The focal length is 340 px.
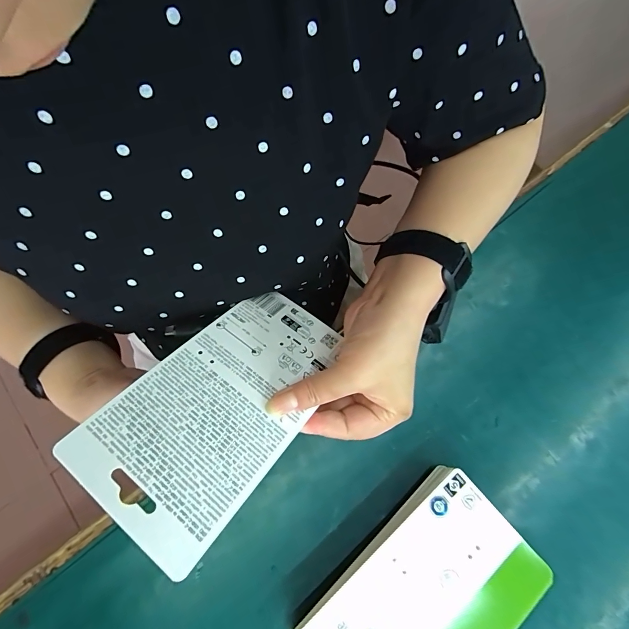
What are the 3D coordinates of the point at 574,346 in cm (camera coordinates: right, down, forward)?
(26.0, 3.2, 34.5)

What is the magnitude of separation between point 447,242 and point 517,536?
0.23 metres

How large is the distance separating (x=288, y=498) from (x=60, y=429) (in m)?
1.07

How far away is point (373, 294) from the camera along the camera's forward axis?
0.793ft

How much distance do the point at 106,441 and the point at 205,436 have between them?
0.176ft

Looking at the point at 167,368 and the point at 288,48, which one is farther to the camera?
the point at 167,368

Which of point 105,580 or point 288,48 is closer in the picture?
point 288,48

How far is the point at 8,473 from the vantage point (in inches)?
56.69

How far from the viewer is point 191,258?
0.23 m

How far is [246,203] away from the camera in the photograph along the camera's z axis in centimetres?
20.7

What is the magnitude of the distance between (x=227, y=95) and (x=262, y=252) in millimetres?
94

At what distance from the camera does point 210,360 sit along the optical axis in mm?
239

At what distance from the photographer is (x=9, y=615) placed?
0.27 m

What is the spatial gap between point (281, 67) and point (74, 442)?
0.745ft

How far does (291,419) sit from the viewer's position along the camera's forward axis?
0.23 m

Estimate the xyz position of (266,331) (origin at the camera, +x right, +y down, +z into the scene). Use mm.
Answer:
(-37, 13, 264)

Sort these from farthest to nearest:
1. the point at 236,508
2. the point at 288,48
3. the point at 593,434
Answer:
the point at 593,434
the point at 236,508
the point at 288,48

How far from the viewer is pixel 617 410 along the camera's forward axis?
324 millimetres

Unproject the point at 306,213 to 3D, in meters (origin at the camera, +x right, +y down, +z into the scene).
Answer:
(-0.005, -0.068, 0.231)

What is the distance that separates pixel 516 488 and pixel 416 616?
0.13m

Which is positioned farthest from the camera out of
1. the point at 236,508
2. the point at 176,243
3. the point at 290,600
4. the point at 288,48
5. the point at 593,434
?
the point at 593,434

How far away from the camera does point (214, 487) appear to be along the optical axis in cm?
19.4

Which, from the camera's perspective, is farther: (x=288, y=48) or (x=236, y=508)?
(x=236, y=508)
